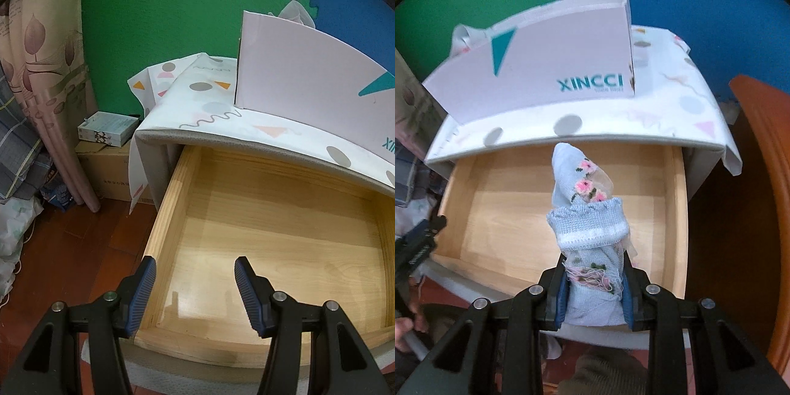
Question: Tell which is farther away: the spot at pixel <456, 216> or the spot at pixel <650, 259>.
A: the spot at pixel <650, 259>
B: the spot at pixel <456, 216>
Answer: B: the spot at pixel <456, 216>

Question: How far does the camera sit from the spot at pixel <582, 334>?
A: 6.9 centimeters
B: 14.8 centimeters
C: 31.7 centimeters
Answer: B: 14.8 centimeters

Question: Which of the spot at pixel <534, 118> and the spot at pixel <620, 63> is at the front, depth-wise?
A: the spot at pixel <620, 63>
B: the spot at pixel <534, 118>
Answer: A: the spot at pixel <620, 63>

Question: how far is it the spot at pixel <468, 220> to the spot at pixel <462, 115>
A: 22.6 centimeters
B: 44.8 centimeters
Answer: A: 22.6 centimeters

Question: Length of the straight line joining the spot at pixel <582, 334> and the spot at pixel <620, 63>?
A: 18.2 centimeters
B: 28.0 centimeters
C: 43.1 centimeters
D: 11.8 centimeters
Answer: B: 28.0 centimeters

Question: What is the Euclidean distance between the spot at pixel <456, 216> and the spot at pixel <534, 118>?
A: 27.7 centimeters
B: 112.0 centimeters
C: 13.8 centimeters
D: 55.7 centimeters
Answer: A: 27.7 centimeters

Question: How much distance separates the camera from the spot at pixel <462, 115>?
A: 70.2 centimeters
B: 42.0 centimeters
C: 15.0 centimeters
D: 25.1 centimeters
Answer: D: 25.1 centimeters

